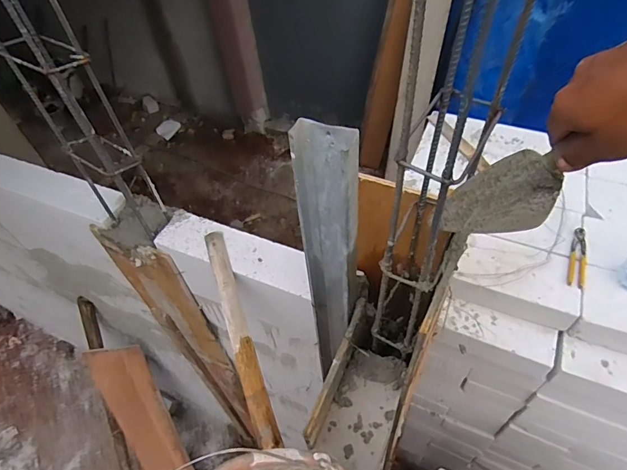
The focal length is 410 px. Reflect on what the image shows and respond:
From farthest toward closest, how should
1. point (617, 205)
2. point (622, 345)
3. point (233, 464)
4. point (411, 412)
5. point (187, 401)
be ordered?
1. point (187, 401)
2. point (411, 412)
3. point (617, 205)
4. point (622, 345)
5. point (233, 464)

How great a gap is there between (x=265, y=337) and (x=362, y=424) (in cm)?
44.2

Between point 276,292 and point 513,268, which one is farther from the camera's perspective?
point 513,268

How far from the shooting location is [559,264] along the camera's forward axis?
1171 millimetres

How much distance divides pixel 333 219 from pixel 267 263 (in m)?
0.316

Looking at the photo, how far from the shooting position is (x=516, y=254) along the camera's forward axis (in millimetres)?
1212

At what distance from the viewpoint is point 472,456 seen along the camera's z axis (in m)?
1.800

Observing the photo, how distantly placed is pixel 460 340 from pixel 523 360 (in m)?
0.175

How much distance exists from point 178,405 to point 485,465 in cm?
162.6

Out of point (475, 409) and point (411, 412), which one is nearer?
point (475, 409)

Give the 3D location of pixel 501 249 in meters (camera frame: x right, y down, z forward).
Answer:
(0.572, 0.043, 1.234)

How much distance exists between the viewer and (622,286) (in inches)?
43.91

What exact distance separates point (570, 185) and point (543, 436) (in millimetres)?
863

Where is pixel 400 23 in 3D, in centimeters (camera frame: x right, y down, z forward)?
(54.5, -131.4, 254.7)

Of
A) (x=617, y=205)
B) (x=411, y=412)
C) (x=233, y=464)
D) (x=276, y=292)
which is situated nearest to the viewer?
(x=233, y=464)

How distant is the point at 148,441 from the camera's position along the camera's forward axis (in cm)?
193.6

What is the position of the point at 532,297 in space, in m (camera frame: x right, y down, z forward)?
(0.608, 0.174, 1.118)

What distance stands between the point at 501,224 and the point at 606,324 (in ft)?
2.729

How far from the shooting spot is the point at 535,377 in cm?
117.3

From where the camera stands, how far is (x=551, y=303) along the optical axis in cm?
110.5

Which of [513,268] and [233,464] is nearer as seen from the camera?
[233,464]

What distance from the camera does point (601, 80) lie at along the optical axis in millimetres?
284

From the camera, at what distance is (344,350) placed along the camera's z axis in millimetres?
658
